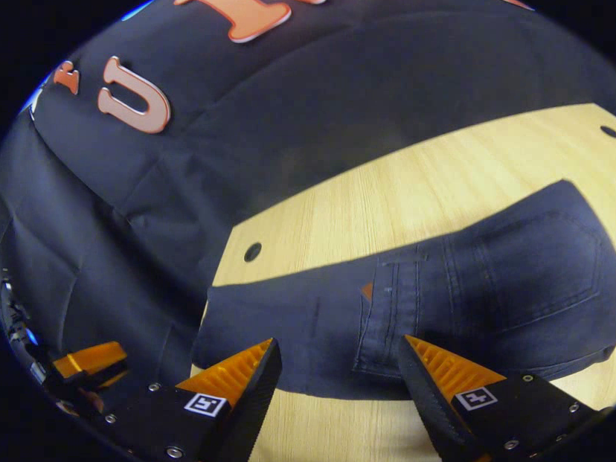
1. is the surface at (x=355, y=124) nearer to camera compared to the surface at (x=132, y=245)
yes
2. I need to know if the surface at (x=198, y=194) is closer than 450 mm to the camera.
no
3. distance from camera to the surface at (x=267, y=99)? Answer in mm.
approx. 398 mm
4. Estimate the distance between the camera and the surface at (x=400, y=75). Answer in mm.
approx. 319 mm
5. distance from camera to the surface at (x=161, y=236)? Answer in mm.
approx. 742 mm
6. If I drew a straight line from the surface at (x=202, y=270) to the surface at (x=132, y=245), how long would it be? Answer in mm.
approx. 301 mm
